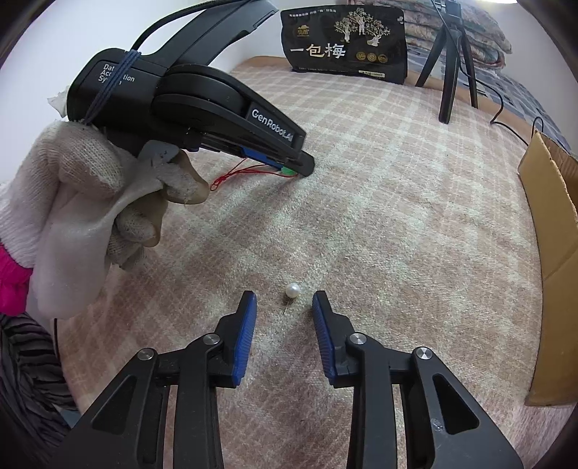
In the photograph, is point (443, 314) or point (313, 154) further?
point (313, 154)

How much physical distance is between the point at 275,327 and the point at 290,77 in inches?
16.43

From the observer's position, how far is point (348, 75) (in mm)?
307

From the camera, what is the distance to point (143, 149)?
9.0 cm

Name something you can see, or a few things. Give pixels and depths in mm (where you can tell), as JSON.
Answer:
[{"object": "white pearl stud", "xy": [292, 290], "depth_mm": 132}, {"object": "pendant", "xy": [288, 171]}]

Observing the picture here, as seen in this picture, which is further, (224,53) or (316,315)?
(224,53)

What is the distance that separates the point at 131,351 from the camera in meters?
0.131

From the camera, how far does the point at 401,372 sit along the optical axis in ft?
0.203

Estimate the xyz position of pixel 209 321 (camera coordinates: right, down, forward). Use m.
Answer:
(-0.049, 0.054, 0.134)

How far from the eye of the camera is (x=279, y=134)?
0.106 metres

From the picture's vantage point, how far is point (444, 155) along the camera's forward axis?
169mm

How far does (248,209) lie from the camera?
17.6 centimetres

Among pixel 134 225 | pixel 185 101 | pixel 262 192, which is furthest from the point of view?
pixel 262 192

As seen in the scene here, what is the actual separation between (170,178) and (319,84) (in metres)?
0.321

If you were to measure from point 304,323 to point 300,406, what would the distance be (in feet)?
0.165

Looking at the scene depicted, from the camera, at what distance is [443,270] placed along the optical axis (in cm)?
11.7

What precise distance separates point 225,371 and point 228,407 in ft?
0.233

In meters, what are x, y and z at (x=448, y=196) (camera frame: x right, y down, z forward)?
(0.136, -0.036, 0.145)
